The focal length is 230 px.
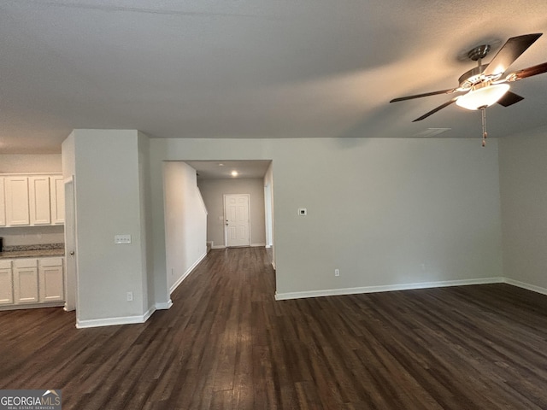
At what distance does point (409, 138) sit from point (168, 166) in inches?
173

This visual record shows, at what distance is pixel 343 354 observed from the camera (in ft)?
7.70

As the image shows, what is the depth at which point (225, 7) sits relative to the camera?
1.23 meters

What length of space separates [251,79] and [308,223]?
8.34ft

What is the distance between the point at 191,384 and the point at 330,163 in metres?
3.48

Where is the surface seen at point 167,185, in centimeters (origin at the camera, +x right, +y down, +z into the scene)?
(-189, -34, 410)

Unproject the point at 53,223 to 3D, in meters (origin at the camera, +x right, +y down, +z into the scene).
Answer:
(-3.82, 0.32, 3.97)

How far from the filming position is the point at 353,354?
2340 millimetres

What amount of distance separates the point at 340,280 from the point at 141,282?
3.11 metres

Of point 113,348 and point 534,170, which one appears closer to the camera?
point 113,348

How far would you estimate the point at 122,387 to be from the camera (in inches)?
79.3

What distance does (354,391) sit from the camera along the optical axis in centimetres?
188

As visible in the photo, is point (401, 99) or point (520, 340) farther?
point (520, 340)

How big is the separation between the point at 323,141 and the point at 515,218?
3.68 meters

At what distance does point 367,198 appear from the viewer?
13.3 feet

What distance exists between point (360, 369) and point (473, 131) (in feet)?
13.3

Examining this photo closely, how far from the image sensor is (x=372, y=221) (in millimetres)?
4055

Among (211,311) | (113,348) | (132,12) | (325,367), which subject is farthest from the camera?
(211,311)

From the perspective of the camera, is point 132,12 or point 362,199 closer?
point 132,12

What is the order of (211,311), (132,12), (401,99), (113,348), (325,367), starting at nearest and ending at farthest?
(132,12)
(401,99)
(325,367)
(113,348)
(211,311)

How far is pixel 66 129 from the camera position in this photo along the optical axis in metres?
3.05

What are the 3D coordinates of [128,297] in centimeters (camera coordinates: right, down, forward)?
(-200, 128, 316)

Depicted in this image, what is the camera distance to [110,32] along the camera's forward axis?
4.51 ft
